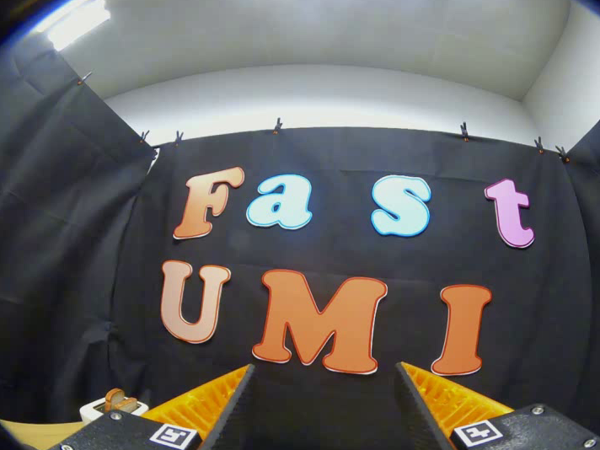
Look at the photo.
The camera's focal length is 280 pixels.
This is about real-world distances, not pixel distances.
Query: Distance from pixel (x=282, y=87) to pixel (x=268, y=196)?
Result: It comes to 38.9 in.
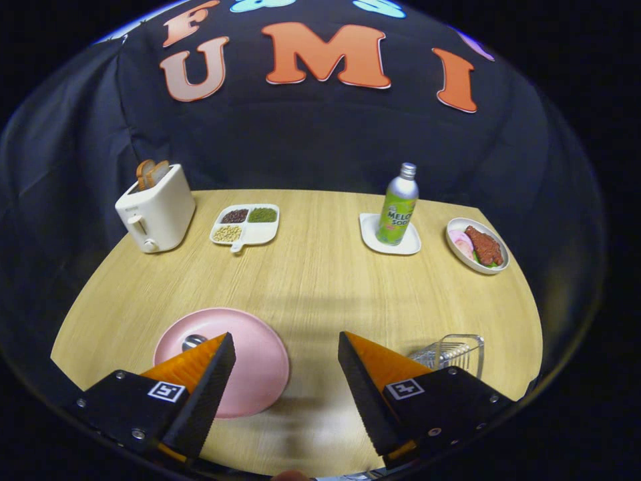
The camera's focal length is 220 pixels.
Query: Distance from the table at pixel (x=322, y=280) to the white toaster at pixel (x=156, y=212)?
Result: It comes to 15.1 in.
